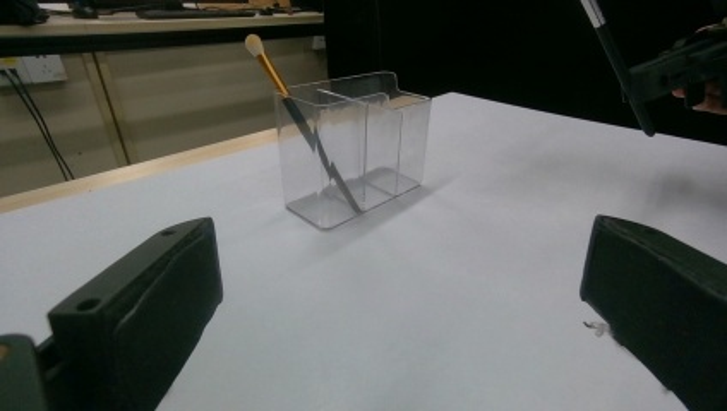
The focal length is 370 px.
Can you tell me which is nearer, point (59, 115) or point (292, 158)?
point (292, 158)

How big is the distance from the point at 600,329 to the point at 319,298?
0.543 feet

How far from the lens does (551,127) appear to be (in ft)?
1.776

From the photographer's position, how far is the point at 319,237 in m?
0.286

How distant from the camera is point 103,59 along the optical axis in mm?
1210

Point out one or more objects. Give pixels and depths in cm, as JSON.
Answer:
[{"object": "box", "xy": [360, 146], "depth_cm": 28.2}, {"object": "brush", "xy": [292, 110], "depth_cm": 26.6}]

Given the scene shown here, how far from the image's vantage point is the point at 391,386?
179 mm

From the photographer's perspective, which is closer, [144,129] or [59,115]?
[59,115]

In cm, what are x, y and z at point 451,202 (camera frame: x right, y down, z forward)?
(7.9, -0.2, 33.8)

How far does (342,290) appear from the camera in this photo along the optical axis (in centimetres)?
23.6

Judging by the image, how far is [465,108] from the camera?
0.619m

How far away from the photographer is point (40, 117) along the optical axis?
3.682ft

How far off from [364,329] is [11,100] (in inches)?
54.06

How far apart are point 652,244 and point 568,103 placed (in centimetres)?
127.9

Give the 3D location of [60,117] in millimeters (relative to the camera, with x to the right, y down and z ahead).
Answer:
(-959, -279, 1165)

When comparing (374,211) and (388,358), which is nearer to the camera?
(388,358)

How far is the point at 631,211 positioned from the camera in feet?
1.094

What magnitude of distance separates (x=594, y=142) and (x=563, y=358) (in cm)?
38.7
